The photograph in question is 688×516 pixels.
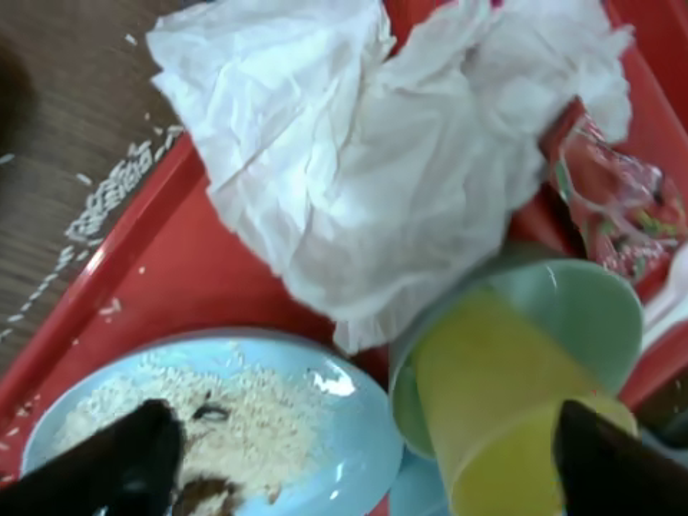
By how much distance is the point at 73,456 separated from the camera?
70mm

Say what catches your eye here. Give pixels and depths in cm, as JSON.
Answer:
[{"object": "yellow cup", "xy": [510, 394], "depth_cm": 15.5}, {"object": "red wrapper", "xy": [619, 201], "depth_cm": 20.2}, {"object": "green bowl", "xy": [589, 310], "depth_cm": 21.3}, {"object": "napkins", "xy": [367, 144], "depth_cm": 15.4}, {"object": "blue plate", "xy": [370, 439], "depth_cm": 26.1}]

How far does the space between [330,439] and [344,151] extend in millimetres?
176

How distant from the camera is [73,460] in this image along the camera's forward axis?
0.07 meters

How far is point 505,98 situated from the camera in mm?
158

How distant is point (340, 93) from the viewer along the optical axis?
0.505ft

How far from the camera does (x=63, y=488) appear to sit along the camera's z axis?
0.208ft

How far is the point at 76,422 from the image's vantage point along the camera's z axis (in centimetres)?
22.5

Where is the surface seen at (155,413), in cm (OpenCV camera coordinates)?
(-3.5, 2.9, 8.8)

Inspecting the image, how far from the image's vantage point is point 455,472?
157 millimetres

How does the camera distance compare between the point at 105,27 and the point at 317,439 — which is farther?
the point at 317,439

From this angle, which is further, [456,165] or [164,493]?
[456,165]

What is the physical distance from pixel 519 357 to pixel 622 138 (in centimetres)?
10.0

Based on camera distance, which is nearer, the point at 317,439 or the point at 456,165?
the point at 456,165

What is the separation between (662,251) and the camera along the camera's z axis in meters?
0.23

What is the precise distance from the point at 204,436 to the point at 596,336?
0.20 m

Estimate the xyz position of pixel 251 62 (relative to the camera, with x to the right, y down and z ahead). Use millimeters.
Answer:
(-28, -60, 144)

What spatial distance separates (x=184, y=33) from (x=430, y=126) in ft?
0.26
